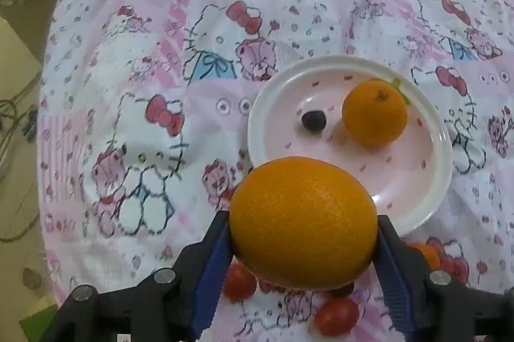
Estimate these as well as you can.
The width of the orange @ [303, 219] is 5.4cm.
The Euclidean distance from the orange @ [303, 219] to the cherry tomato @ [336, 318] measures 15.6cm.
